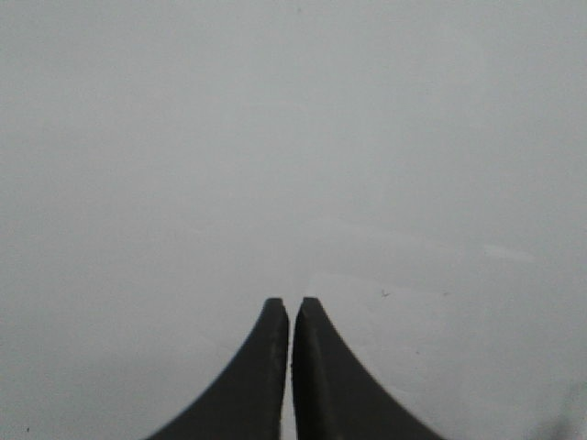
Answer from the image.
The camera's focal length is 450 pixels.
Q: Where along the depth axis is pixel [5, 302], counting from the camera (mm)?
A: 221
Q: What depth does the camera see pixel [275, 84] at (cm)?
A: 23.4
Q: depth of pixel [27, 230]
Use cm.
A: 21.8
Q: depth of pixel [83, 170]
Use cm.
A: 22.1
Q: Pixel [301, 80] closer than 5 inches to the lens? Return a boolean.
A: False
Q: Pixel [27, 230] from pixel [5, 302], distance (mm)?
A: 37
